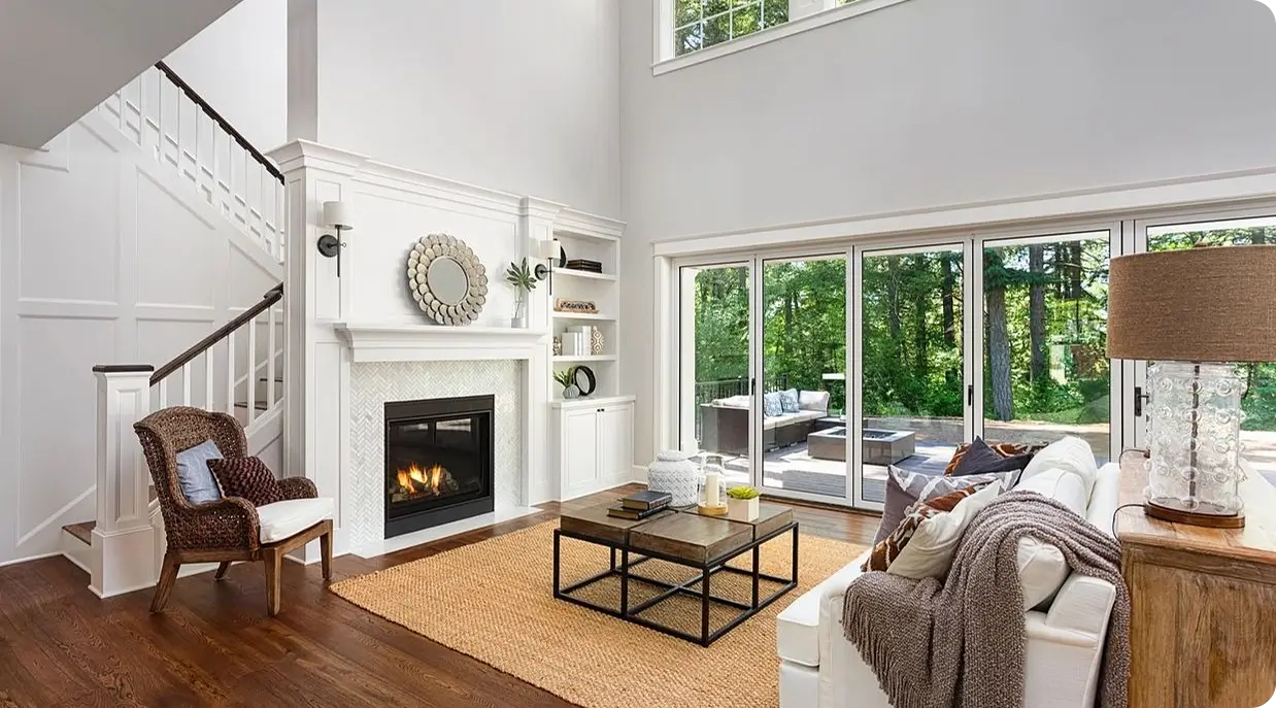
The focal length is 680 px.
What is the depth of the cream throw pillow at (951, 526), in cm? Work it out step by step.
Endpoints: (995, 481), (921, 579)
Actual span ≈ 35.4 cm
Apparent span = sqrt((995 - 921)^2 + (579 - 481)^2) = 123 px
Distance = focal length * actual span / apparent span = 680 * 35.4 / 123 = 195.7 cm
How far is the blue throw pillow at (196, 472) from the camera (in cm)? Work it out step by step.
Endpoints: (202, 442), (202, 504)
Actual span ≈ 31.0 cm
Apparent span = 504 - 442 = 62 px
Distance = focal length * actual span / apparent span = 680 * 31.0 / 62 = 340.0 cm
